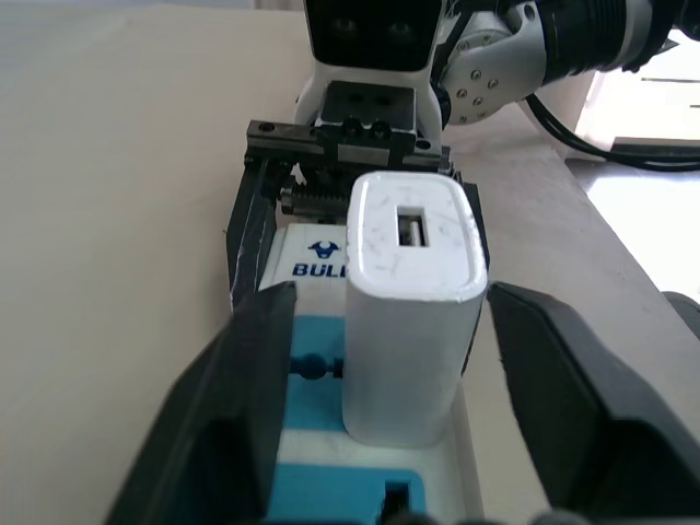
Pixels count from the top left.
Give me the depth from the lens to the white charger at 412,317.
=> Maybe 8 cm.
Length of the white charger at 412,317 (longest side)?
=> Estimated 7 cm.
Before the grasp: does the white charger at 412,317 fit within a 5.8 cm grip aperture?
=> yes
